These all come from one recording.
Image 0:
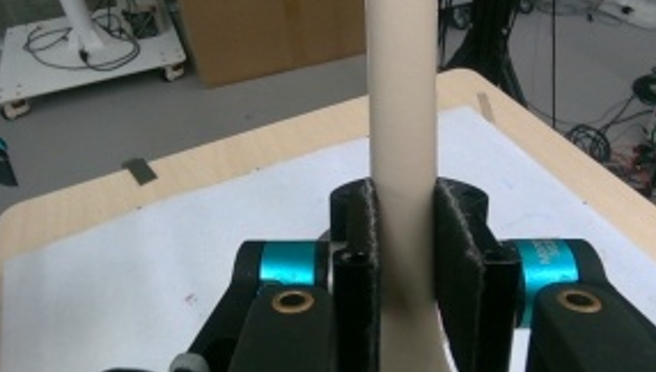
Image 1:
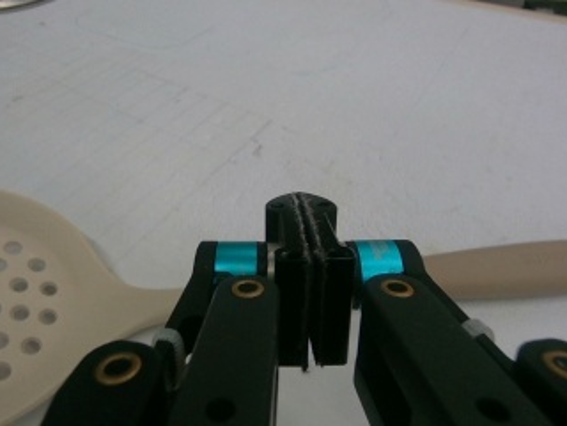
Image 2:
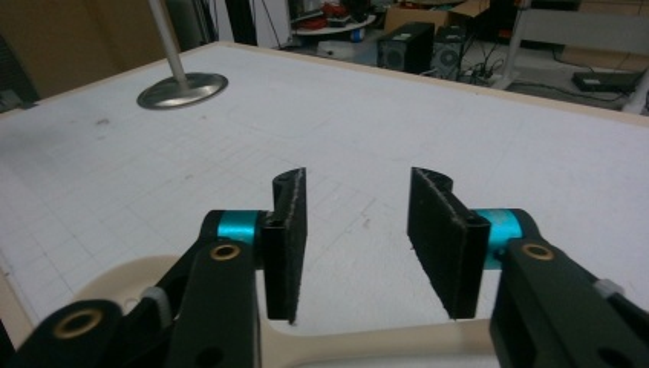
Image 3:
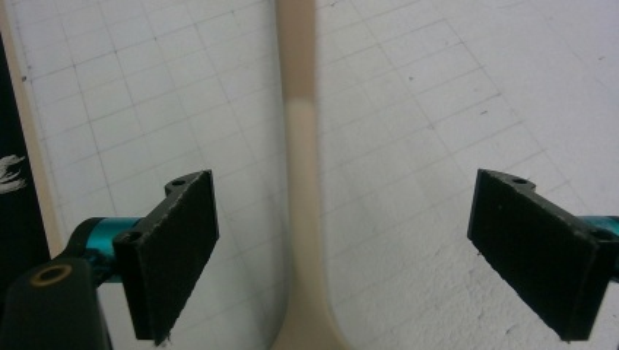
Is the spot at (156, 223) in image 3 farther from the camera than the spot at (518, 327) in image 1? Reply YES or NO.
NO

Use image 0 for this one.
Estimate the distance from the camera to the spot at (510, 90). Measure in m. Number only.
1.45

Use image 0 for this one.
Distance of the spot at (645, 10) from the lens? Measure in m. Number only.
2.19

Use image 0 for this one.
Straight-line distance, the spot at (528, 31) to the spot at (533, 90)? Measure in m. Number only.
0.50

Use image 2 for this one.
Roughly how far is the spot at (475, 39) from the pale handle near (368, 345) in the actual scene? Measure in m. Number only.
2.79

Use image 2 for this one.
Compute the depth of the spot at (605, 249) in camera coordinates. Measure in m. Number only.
0.24

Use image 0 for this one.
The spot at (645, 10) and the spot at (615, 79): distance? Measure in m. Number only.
0.62

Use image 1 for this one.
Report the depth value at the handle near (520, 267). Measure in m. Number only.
0.17

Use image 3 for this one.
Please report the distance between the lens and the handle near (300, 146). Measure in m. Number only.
0.17

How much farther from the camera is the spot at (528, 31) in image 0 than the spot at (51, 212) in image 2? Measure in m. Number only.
1.84

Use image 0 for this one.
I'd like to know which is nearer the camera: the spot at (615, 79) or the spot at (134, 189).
spot at (134, 189)

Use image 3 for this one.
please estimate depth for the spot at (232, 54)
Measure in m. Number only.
0.18

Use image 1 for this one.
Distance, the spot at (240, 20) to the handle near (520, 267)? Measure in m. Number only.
0.32

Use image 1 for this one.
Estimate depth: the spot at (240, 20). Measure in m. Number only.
0.37

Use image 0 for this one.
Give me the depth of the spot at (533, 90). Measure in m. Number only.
1.81

